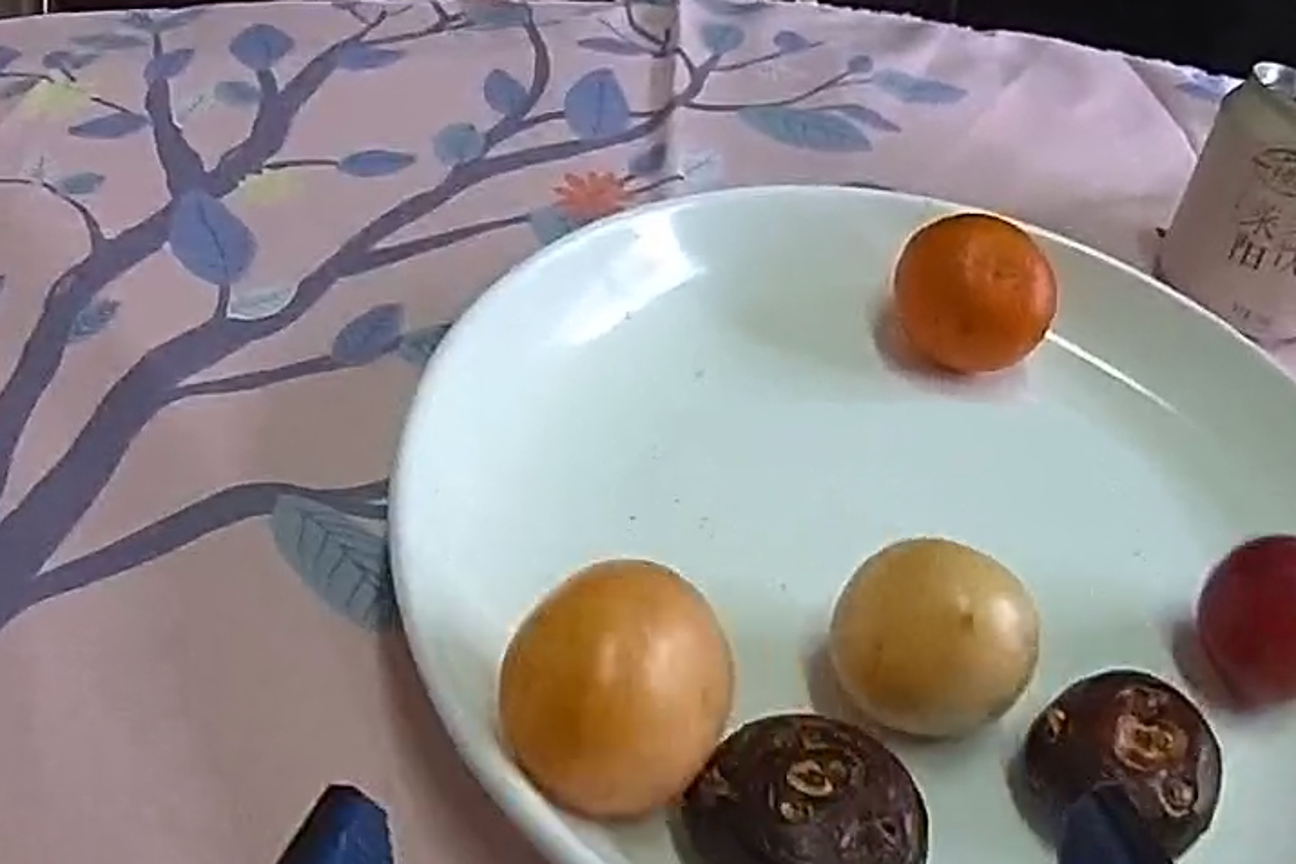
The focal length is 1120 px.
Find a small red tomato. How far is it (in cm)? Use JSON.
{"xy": [1276, 624], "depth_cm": 23.1}
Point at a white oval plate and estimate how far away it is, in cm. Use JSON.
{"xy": [682, 386], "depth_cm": 28.6}
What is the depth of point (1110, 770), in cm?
20.1
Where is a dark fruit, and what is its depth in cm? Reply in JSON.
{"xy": [803, 819], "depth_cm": 18.1}
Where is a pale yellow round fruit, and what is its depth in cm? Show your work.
Pixel: (611, 681)
Endpoints: (530, 777), (706, 602)
Apparent size = sqrt((706 - 530)^2 + (777 - 602)^2) = 248 px
Real size: about 4.1 cm
Depth = focal length * real size / apparent size = 1120 * 4.1 / 248 = 18.5 cm
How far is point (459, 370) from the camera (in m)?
0.238
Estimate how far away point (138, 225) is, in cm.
31.0
